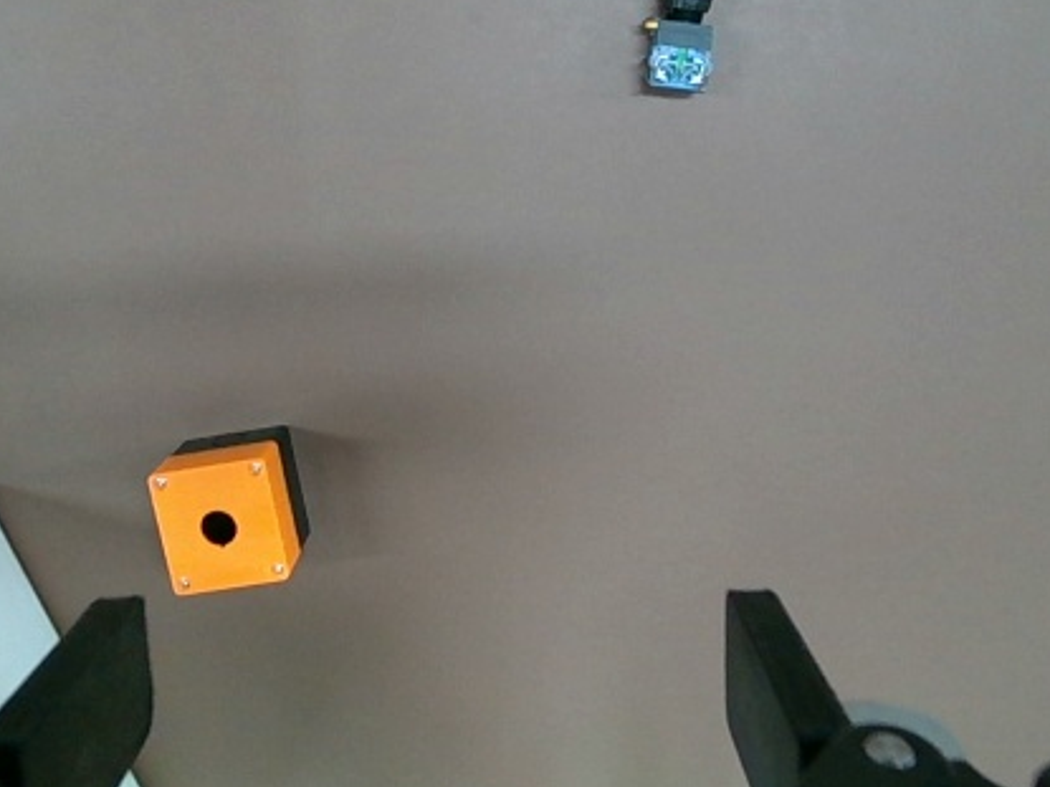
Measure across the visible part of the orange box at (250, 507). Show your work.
Physical size ≈ 8.8 cm
Edge pixels: (157, 527), (303, 496)
Size in pixels = √((303 - 157)² + (527 - 496)²) = 149 px
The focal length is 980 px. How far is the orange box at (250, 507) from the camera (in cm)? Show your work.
Distance from the camera = focal length × physical size / size in pixels = 980 × 8.8 / 149 = 57.9 cm
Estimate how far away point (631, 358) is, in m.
0.624
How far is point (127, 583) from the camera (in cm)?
65.7
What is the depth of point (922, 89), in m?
0.592
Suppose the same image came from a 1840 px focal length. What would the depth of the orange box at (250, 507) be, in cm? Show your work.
Distance from the camera = focal length × physical size / size in pixels = 1840 × 8.8 / 149 = 108.7 cm
